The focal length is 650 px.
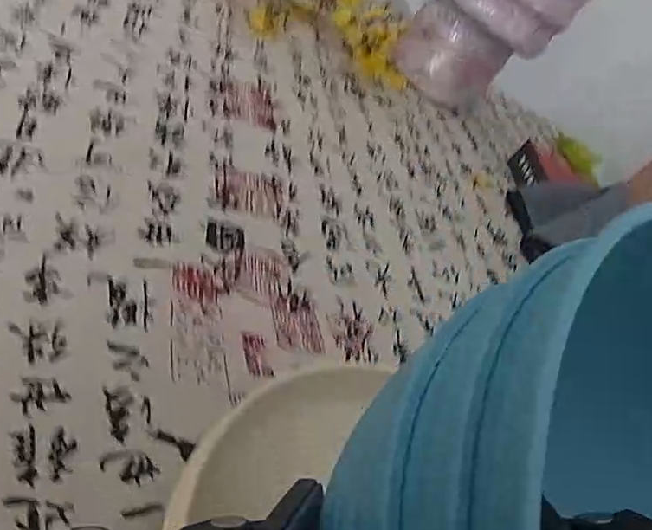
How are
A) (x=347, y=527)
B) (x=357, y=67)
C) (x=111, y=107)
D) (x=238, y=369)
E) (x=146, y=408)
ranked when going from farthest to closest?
(x=357, y=67) → (x=111, y=107) → (x=238, y=369) → (x=146, y=408) → (x=347, y=527)

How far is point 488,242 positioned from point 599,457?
0.323 meters

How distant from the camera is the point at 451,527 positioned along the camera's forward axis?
8.5cm

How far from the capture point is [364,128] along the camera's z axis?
499mm

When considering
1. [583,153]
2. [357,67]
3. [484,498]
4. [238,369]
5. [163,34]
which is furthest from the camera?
[583,153]

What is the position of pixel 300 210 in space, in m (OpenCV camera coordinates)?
(-0.015, -0.032, 0.380)

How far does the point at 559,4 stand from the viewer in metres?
0.551

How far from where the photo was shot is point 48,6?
1.201ft

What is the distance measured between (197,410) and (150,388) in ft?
0.069

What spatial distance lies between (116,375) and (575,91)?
916 millimetres

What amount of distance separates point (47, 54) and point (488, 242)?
34.8cm

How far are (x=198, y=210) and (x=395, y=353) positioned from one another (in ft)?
0.417

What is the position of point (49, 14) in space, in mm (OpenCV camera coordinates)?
(-178, -160, 363)

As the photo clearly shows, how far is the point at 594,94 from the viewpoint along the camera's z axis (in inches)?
36.07

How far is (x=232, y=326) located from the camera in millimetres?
289

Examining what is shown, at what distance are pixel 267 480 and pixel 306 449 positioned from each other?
0.023m

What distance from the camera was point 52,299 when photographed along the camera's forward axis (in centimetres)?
24.2

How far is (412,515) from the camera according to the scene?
94 mm

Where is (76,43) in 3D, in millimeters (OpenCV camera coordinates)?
(-154, -136, 359)

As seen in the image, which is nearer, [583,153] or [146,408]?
[146,408]

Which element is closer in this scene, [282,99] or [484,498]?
[484,498]

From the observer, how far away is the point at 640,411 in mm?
185

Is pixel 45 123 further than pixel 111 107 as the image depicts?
No
